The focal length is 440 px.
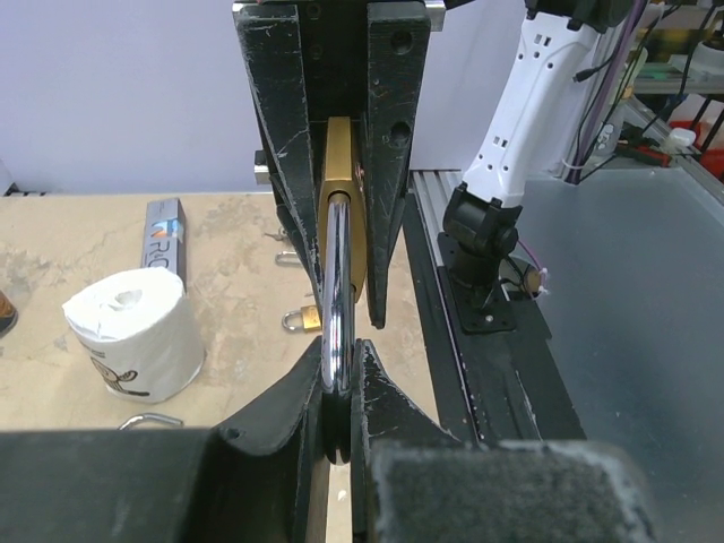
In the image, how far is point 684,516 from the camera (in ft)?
1.34

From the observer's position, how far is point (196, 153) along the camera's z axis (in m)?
0.79

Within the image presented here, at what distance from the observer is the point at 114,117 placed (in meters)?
0.73

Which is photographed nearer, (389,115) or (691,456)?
(389,115)

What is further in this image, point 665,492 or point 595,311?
point 595,311

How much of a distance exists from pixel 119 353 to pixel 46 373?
0.539ft

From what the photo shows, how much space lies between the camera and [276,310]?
588 millimetres

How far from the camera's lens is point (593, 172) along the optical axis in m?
0.84

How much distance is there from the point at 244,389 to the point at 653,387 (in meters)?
0.47

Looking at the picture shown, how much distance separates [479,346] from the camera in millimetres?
549

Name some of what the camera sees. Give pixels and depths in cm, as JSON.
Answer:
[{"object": "steel shackle", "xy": [337, 306], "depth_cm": 11.3}]

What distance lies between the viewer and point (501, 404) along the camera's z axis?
0.49 m

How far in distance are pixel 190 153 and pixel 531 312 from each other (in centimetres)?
63.0

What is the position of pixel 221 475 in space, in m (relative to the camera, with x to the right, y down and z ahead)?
(-0.012, 0.016, 0.036)

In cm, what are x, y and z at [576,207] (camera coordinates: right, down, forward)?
(36.1, -11.8, 76.5)

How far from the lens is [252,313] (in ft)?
1.91

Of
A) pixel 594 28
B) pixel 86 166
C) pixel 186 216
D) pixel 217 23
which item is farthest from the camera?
pixel 86 166

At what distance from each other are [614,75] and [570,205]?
0.21 meters
